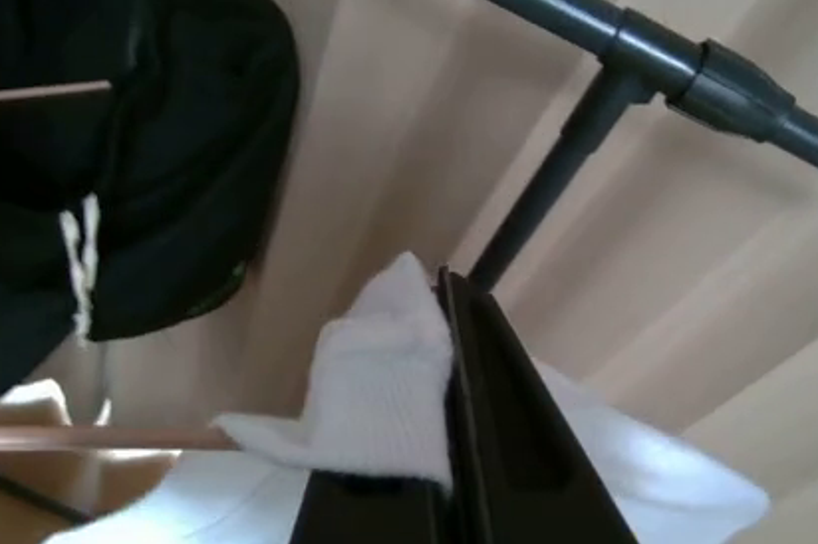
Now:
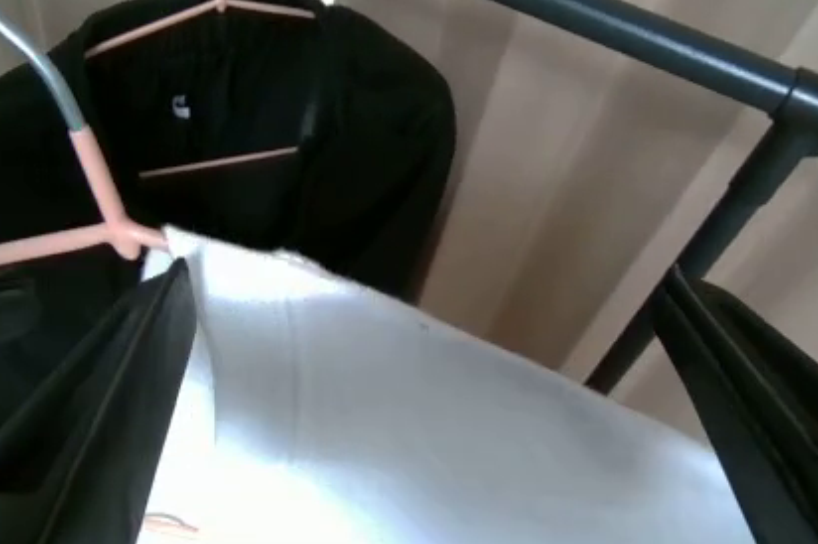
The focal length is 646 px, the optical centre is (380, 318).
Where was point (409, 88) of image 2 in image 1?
[239, 14]
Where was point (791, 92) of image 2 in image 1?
[617, 34]
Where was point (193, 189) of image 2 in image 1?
out of view
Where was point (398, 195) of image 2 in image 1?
[233, 135]
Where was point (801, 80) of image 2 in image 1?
[627, 22]
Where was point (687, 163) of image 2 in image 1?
[530, 108]
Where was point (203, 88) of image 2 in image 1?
out of view
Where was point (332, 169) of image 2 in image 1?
[155, 104]
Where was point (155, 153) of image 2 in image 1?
out of view
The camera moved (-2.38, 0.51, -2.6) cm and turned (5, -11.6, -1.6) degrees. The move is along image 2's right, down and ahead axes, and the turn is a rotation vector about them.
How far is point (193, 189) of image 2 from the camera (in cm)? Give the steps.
In image 1: out of view, so can't triangulate
Estimated depth ≈ 53.1 cm
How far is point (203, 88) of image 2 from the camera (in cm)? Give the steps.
In image 1: out of view, so can't triangulate
Estimated depth ≈ 48.6 cm
